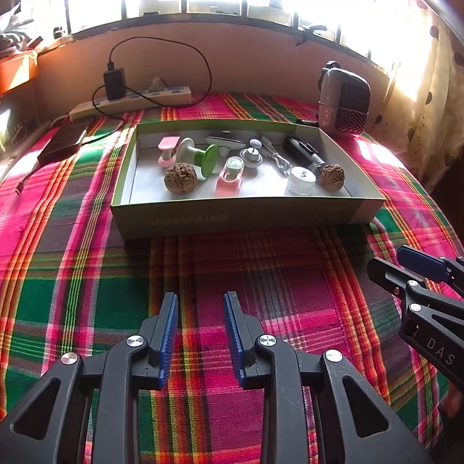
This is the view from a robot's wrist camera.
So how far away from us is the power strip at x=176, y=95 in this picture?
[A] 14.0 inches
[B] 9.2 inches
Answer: A
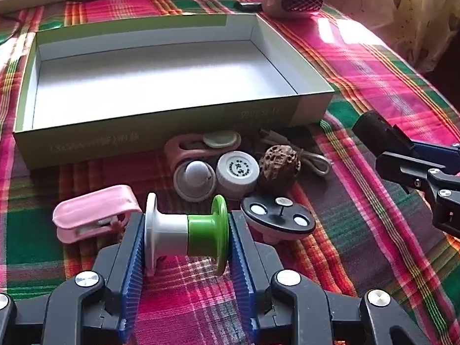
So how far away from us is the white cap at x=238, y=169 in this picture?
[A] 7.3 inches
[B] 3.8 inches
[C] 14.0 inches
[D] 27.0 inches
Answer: A
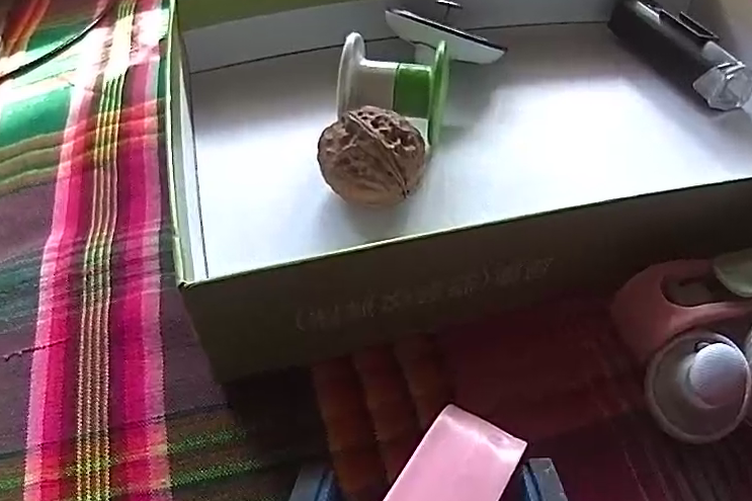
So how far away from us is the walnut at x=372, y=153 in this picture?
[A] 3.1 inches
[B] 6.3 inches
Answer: B
